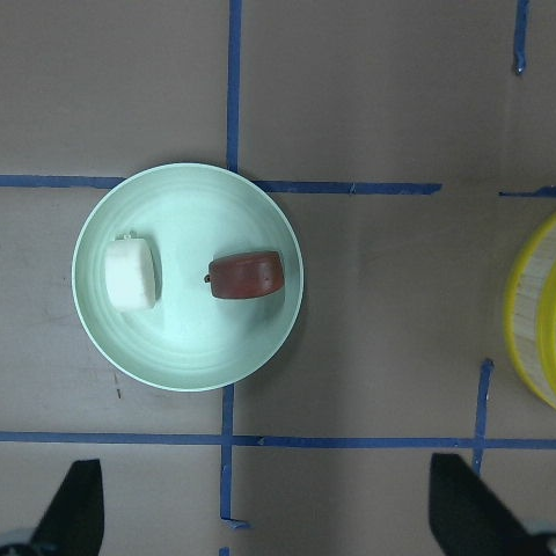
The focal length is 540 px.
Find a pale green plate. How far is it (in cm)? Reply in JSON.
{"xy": [198, 213], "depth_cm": 47.3}
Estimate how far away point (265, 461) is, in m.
0.514
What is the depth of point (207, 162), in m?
0.473
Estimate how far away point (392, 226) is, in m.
0.481
